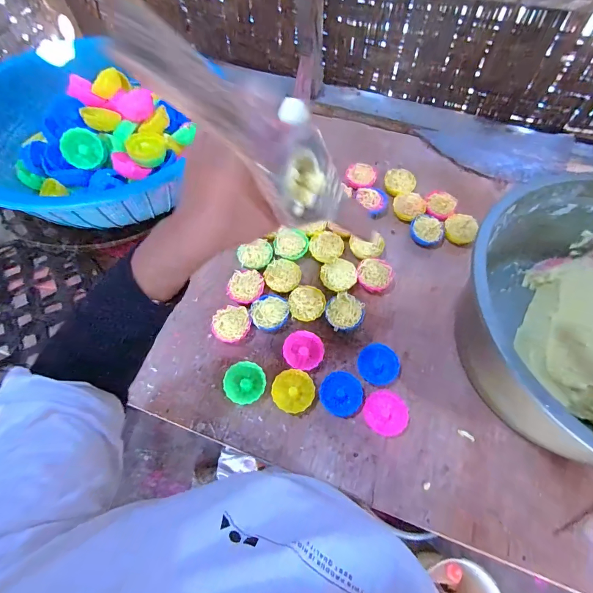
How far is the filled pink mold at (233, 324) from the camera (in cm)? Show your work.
Opposite edges: (210, 324), (251, 324)
Physical size ≈ 6.6 cm
Apparent size = 251 - 210 = 41 px
Focal length ≈ 340 px
Distance from the camera = focal length × physical size / apparent size = 340 × 6.6 / 41 = 54.7 cm
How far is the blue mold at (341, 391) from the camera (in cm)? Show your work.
Opposite edges: (340, 370), (340, 417)
Physical size ≈ 7.0 cm
Apparent size = 417 - 370 = 47 px
Distance from the camera = focal length × physical size / apparent size = 340 × 7.0 / 47 = 50.6 cm
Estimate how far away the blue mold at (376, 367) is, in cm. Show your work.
Opposite edges: (378, 342), (378, 386)
Physical size ≈ 7.0 cm
Apparent size = 386 - 342 = 44 px
Distance from the camera = focal length × physical size / apparent size = 340 × 7.0 / 44 = 54.1 cm
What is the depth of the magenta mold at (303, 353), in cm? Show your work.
Opposite edges: (282, 350), (324, 350)
Physical size ≈ 6.8 cm
Apparent size = 324 - 282 = 42 px
Distance from the camera = focal length × physical size / apparent size = 340 × 6.8 / 42 = 55.0 cm
